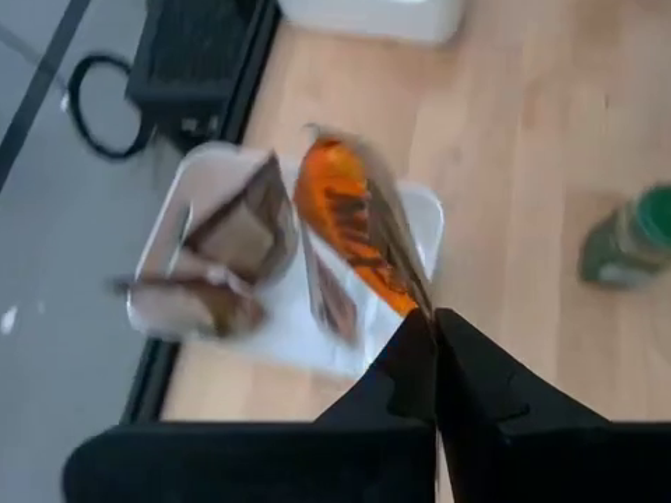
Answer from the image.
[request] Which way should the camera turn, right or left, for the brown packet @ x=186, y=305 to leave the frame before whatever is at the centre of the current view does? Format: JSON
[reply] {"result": "right"}
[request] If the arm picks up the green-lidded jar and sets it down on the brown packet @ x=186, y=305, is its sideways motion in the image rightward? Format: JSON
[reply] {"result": "no"}
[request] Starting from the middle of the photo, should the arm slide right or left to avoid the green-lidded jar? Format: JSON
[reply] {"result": "left"}
